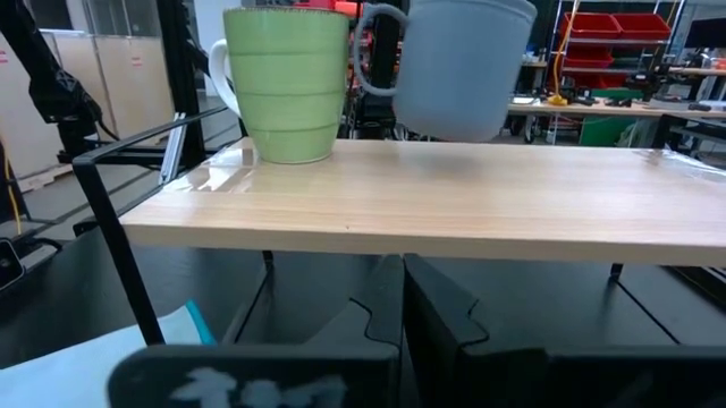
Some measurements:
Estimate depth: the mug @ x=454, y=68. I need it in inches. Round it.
About 9 in
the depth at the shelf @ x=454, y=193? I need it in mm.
About 236 mm
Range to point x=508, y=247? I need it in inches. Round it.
About 7 in
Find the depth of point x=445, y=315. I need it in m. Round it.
About 0.07 m
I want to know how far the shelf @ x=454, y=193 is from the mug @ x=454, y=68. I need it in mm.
About 82 mm
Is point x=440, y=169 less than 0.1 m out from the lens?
Nope
